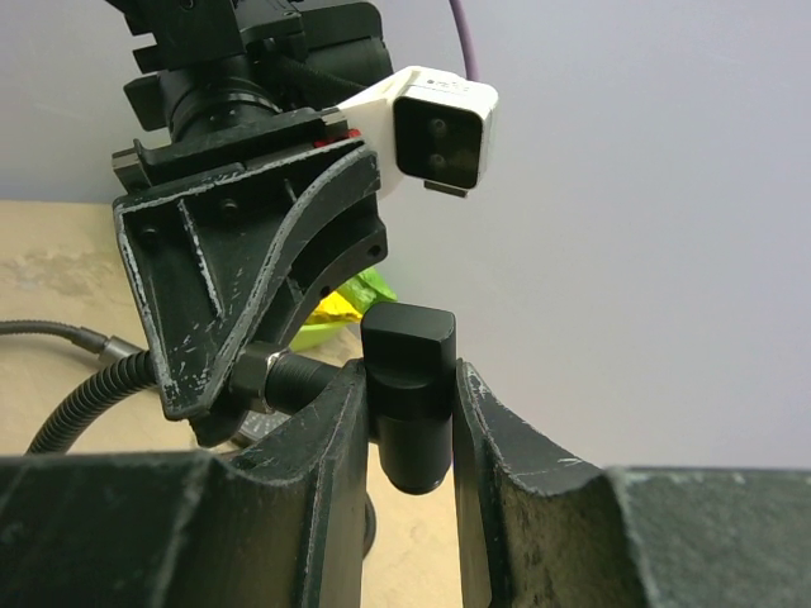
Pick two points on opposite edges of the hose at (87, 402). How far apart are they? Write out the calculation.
Actual size ≈ 1.3 cm
Endpoints: (77, 388), (98, 416)
Size in the image = √((98 − 77)² + (416 − 388)²) = 35 px
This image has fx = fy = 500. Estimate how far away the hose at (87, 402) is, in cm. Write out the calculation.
Depth = focal length × actual size ÷ size in the image = 500 × 1.3 ÷ 35 = 18.6 cm
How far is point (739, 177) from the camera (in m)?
0.644
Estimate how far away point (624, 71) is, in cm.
67.6
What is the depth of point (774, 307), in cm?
65.9
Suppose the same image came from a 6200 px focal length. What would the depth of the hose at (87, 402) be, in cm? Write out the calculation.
Depth = focal length × actual size ÷ size in the image = 6200 × 1.3 ÷ 35 = 230.3 cm
